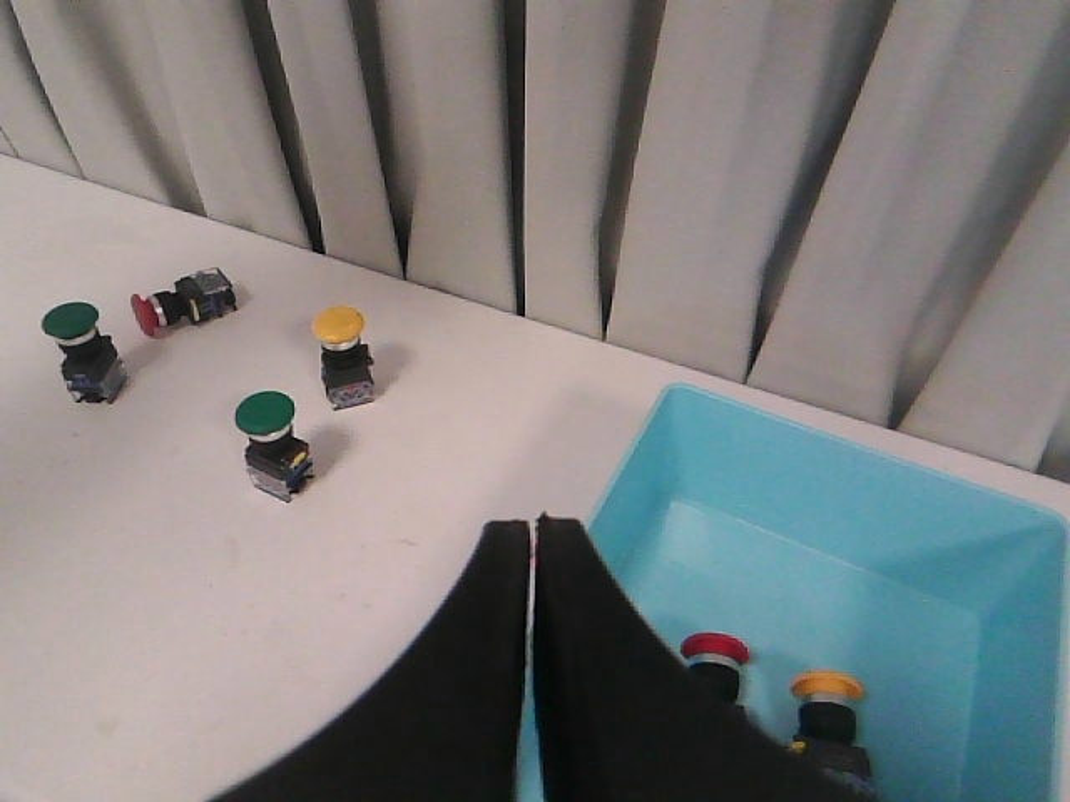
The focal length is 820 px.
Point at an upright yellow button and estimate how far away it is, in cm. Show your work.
Location: (341, 324)
Endpoints: (313, 330), (364, 320)
Size in the image = √((364 - 313)² + (330 - 320)²) = 52 px
Physical size ≈ 3.8 cm
Distance = focal length × physical size / size in the image = 820 × 3.8 / 52 = 59.9 cm
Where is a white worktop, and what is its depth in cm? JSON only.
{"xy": [199, 550], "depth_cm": 55.6}
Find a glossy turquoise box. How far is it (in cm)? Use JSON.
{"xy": [937, 517], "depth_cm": 50.5}
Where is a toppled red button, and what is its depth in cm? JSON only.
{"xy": [149, 314], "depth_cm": 68.7}
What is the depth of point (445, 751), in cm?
6.2
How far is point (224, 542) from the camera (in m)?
0.561
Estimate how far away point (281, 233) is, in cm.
80.6
